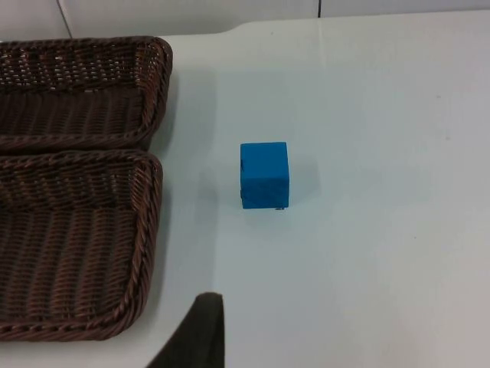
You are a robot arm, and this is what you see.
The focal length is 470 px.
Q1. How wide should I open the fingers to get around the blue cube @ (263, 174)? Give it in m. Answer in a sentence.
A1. To fit around the blue cube @ (263, 174), the fingers should spread 0.047 m.

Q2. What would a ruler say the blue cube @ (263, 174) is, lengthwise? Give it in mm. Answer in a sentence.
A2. From one end to the other, the blue cube @ (263, 174) is roughly 67 mm.

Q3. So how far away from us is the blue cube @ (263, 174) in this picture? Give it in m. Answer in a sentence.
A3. The blue cube @ (263, 174) has a depth from the camera of 0.453 m.

